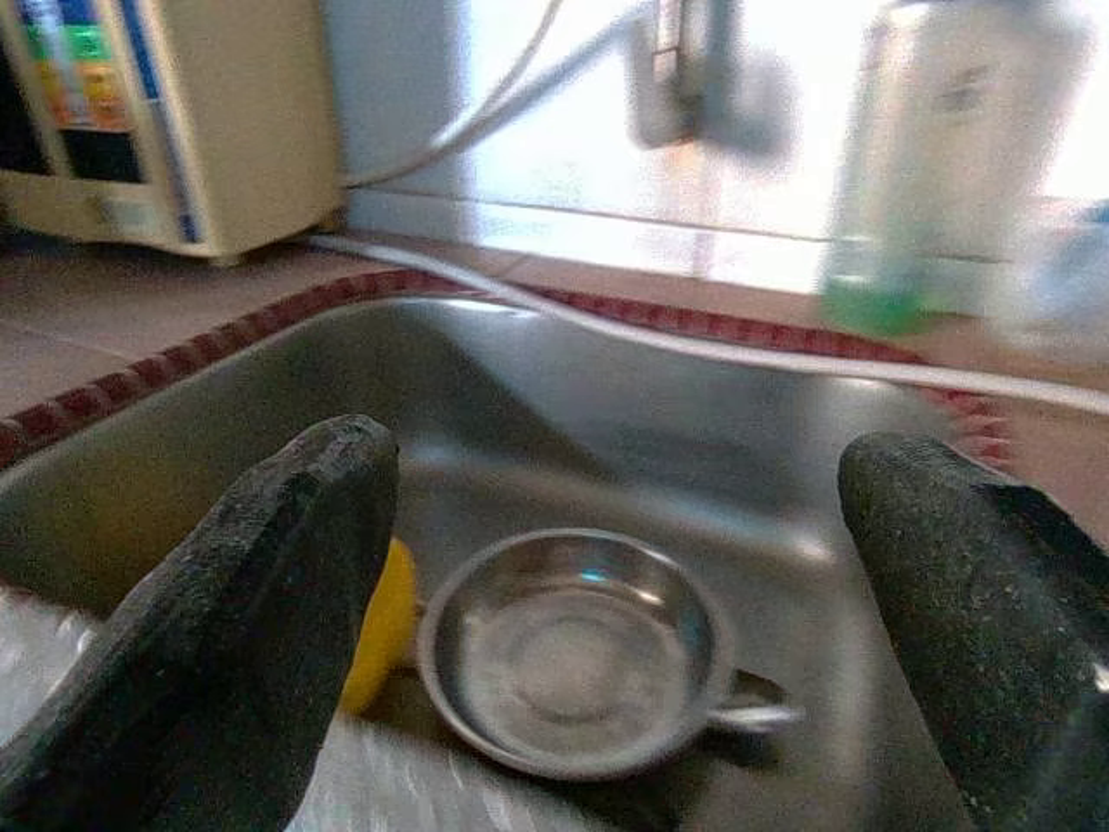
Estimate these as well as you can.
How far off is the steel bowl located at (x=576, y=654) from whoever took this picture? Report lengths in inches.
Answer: Around 15.3 inches
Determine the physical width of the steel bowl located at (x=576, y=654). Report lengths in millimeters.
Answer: Around 158 millimeters
